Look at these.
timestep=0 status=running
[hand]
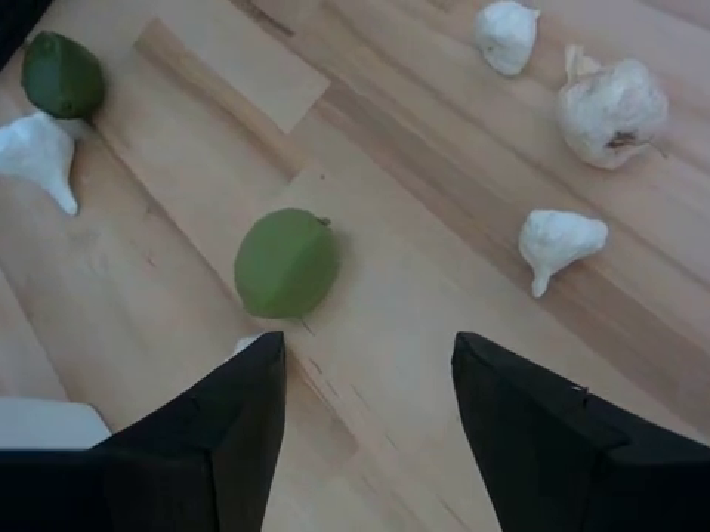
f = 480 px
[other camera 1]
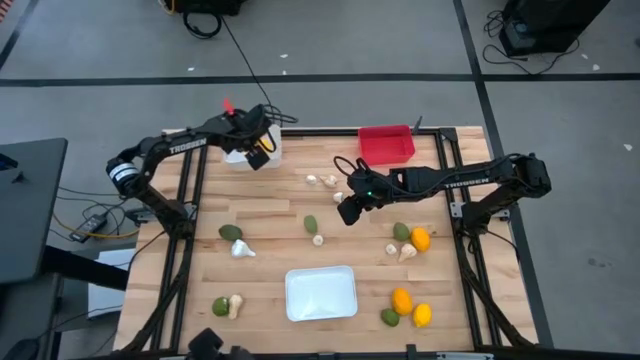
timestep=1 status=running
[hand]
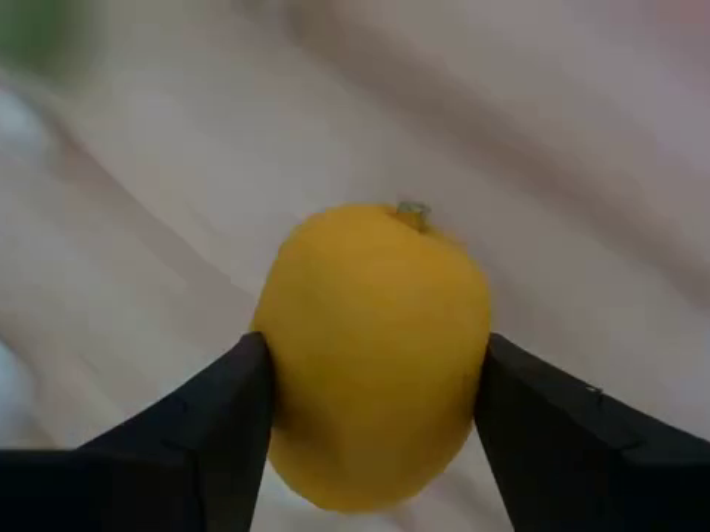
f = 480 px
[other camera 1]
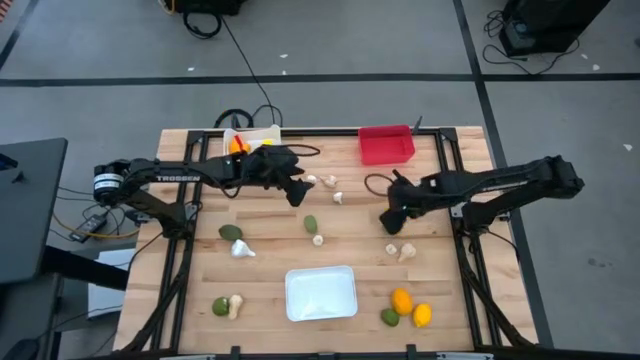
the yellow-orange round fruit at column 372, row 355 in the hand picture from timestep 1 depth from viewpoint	9 cm
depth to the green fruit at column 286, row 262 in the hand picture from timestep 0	24 cm
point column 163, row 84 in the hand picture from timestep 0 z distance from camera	35 cm
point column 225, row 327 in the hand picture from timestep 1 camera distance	24 cm
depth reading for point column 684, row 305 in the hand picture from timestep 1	21 cm
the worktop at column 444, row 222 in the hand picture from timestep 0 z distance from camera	25 cm
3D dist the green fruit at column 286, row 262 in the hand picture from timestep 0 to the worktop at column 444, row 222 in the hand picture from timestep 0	8 cm
